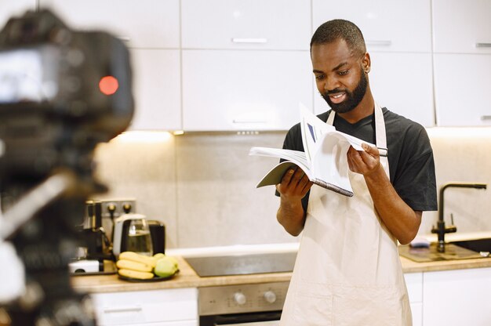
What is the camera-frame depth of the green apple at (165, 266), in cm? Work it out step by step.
Edges: (153, 267), (178, 267)
True size across the view ≈ 9.4 cm
Size in the image = 178 − 153 = 25 px
Focal length ≈ 570 px
Distance from the camera = focal length × true size / size in the image = 570 × 9.4 / 25 = 214.3 cm
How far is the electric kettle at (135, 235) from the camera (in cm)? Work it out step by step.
Edges: (132, 213), (132, 252)
True size across the view ≈ 16.5 cm
Size in the image = 252 − 213 = 39 px
Distance from the camera = focal length × true size / size in the image = 570 × 16.5 / 39 = 241.2 cm
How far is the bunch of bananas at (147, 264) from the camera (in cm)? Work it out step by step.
Edges: (116, 264), (178, 268)
True size across the view ≈ 24.2 cm
Size in the image = √((178 − 116)² + (268 − 264)²) = 62 px
Distance from the camera = focal length × true size / size in the image = 570 × 24.2 / 62 = 222.5 cm
